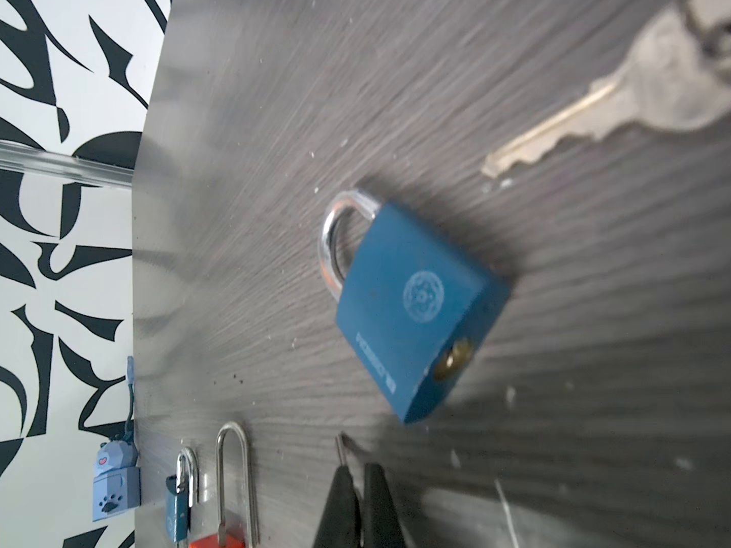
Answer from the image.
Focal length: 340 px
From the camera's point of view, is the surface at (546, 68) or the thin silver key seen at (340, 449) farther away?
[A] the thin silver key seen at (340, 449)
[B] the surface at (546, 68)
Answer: A
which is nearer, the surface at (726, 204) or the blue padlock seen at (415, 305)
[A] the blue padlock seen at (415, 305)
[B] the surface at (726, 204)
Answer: B
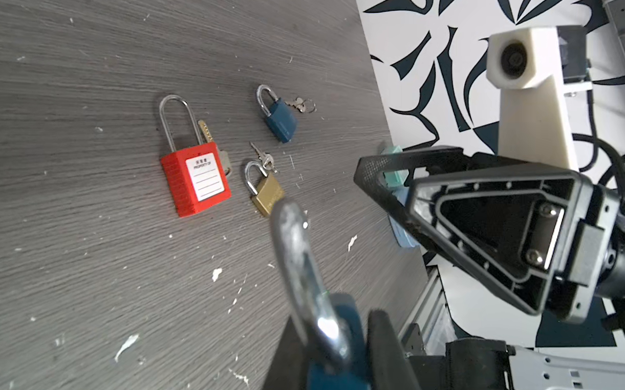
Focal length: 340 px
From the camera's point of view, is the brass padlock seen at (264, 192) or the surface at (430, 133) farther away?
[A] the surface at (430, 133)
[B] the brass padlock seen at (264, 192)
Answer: A
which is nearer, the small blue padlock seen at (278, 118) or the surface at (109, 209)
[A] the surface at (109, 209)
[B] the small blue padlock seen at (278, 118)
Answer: A
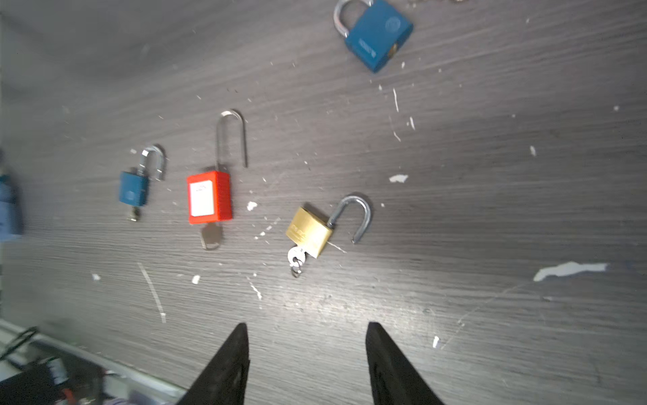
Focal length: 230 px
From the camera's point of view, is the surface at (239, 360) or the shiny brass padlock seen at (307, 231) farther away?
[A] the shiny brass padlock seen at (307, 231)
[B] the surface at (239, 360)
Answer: A
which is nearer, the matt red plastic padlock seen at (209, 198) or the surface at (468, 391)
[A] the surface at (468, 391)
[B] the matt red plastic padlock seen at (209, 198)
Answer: A
